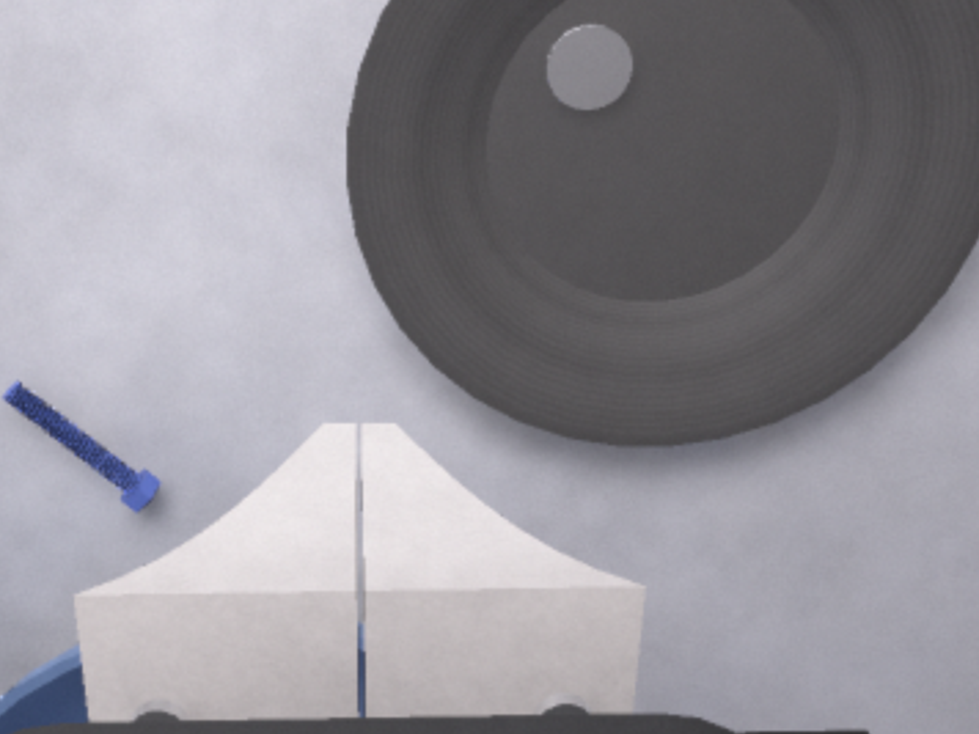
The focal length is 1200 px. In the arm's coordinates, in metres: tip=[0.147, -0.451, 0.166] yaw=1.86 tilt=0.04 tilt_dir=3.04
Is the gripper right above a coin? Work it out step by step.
Coin: pixel (589, 67)
Where the gripper would land: (349, 192)
Error right in the image ≈ 0.053 m
Error up in the image ≈ 0.024 m
Image right, in the arm's axes = (cos(yaw), sin(yaw)) = (cos(1.86), sin(1.86)) = (-0.285, 0.958)
Image up, in the arm's axes = (-sin(yaw), cos(yaw)) = (-0.958, -0.285)
Move = error right × image right + error up × image up = 0.053 × (-0.285, 0.958) + 0.024 × (-0.958, -0.285) = (-0.038, 0.044) m
New position = tip + move = (0.147, -0.451) + (-0.038, 0.044) = (0.109, -0.407) m
Length of the move = √((-0.038)² + 0.044²) = 0.058 m
Lined up (within 0.02 m)? 0.058 ≥ 0.02, so no
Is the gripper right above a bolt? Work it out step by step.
Bolt: pixel (86, 446)
Where the gripper would land: (349, 192)
Error right in the image ≈ -0.064 m
Error up in the image ≈ -0.067 m
Image right, in the arm's axes = (cos(yaw), sin(yaw)) = (cos(1.86), sin(1.86)) = (-0.285, 0.958)
Image up, in the arm's axes = (-sin(yaw), cos(yaw)) = (-0.958, -0.285)
Move = error right × image right + error up × image up = -0.064 × (-0.285, 0.958) + (-0.067) × (-0.958, -0.285) = (0.082, -0.042) m
New position = tip + move = (0.147, -0.451) + (0.082, -0.042) = (0.229, -0.493) m
Length of the move = √(0.082² + (-0.042)²) = 0.092 m
Lined up (within 0.02 m)? 0.092 ≥ 0.02, so no
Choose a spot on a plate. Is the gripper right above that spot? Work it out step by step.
Plate: pixel (724, 141)
Where the gripper would land: (349, 192)
Error right in the image ≈ 0.084 m
Error up in the image ≈ 0.006 m
Image right, in the arm's axes = (cos(yaw), sin(yaw)) = (cos(1.86), sin(1.86)) = (-0.285, 0.958)
Image up, in the arm's axes = (-sin(yaw), cos(yaw)) = (-0.958, -0.285)
Move = error right × image right + error up × image up = 0.084 × (-0.285, 0.958) + 0.006 × (-0.958, -0.285) = (-0.030, 0.079) m
New position = tip + move = (0.147, -0.451) + (-0.030, 0.079) = (0.117, -0.372) m
Length of the move = √((-0.030)² + 0.079²) = 0.085 m
Lined up (within 0.02 m)? 0.085 ≥ 0.02, so no
